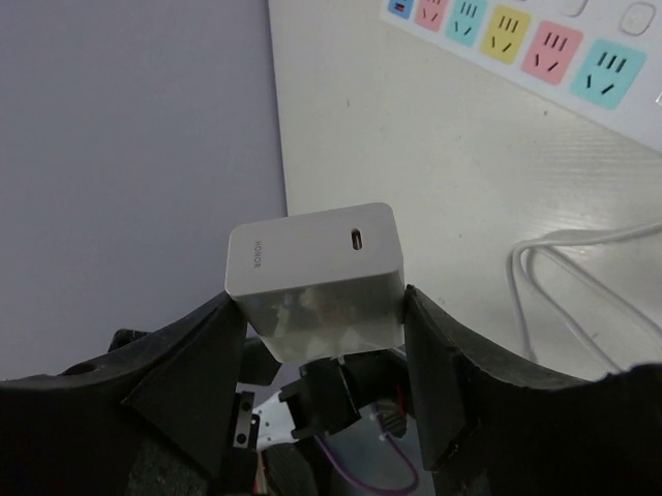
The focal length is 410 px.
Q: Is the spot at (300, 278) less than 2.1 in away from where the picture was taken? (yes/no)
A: no
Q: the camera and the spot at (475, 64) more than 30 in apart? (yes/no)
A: no
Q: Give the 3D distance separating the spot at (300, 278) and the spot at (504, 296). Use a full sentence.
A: As the crow flies, the spot at (300, 278) to the spot at (504, 296) is 12.5 in.
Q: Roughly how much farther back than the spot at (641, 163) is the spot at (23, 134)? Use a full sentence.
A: Behind the spot at (641, 163), at a greater camera distance, sits the spot at (23, 134), by 10.7 in.
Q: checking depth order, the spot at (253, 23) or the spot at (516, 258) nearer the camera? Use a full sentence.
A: Measured from the camera, the closer of the spot at (253, 23) and the spot at (516, 258) is the spot at (516, 258).
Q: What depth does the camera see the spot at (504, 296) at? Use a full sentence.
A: The spot at (504, 296) is at a depth of 15.2 in.
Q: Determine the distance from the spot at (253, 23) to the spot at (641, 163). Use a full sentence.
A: The distance of the spot at (253, 23) from the spot at (641, 163) is about 24.3 in.
